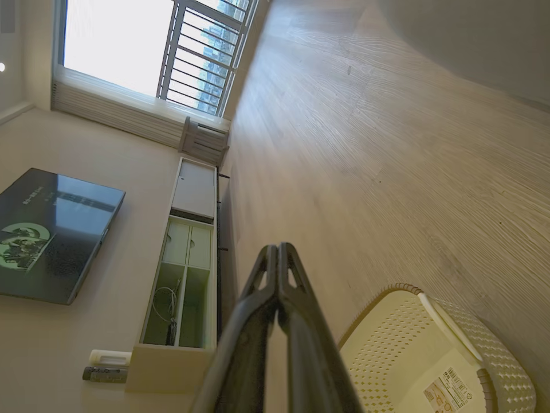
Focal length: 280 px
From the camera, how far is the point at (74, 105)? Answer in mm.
In camera coordinates, the point at (74, 105) has a depth of 3579 mm.
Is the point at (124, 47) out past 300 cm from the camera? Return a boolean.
true
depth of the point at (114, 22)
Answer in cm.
Seen from the camera, the point at (114, 22) lies at a depth of 369 cm.
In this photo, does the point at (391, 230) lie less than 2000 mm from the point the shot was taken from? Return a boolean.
true
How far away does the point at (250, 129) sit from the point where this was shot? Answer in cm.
The distance between the lens and the point at (250, 129) is 262 cm.
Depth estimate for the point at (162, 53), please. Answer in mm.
The estimated depth of the point at (162, 53) from the camera is 3882 mm.
